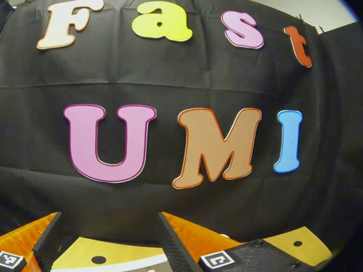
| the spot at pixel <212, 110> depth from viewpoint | 612mm. |
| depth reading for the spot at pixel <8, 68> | 429mm. |
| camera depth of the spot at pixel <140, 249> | 576mm. |
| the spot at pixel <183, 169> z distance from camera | 595mm. |
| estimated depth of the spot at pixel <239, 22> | 635mm. |
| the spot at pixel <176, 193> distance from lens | 611mm. |
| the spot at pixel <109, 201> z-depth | 561mm. |
